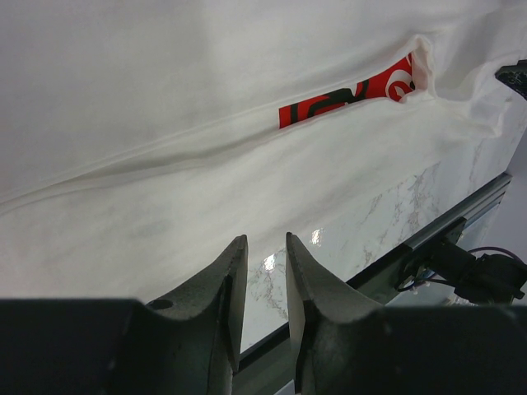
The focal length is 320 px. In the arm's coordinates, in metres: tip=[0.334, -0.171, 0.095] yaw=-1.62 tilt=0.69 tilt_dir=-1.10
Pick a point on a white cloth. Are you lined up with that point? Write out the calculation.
White cloth: pixel (163, 90)
Where the gripper would land, going straight down: (187, 171)
Gap right in the picture: about -0.008 m
Gap up in the picture: about 0.053 m
Picture right, in the arm's axes = (cos(yaw), sin(yaw)) = (cos(-1.62), sin(-1.62)) = (-0.049, -0.999)
Picture up, in the arm's axes = (-sin(yaw), cos(yaw)) = (0.999, -0.049)
Move = gap right * picture right + gap up * picture up = -0.008 * (-0.049, -0.999) + 0.053 * (0.999, -0.049) = (0.053, 0.005) m
New position = tip + move = (0.334, -0.171) + (0.053, 0.005) = (0.387, -0.166) m
Distance to move = sqrt(0.053^2 + 0.005^2) = 0.053 m
Lined up (within 0.02 m)? 0.053 >= 0.02, so no
